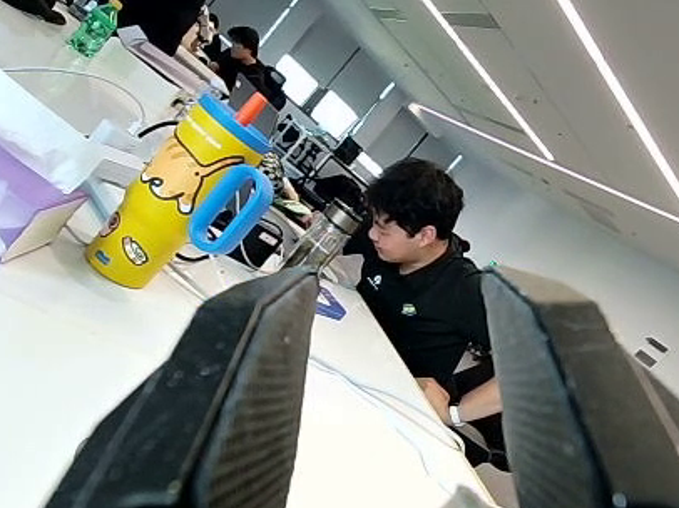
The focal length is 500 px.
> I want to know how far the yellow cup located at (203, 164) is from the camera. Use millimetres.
425
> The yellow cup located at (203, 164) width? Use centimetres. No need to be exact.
10
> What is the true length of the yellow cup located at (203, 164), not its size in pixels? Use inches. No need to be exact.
7
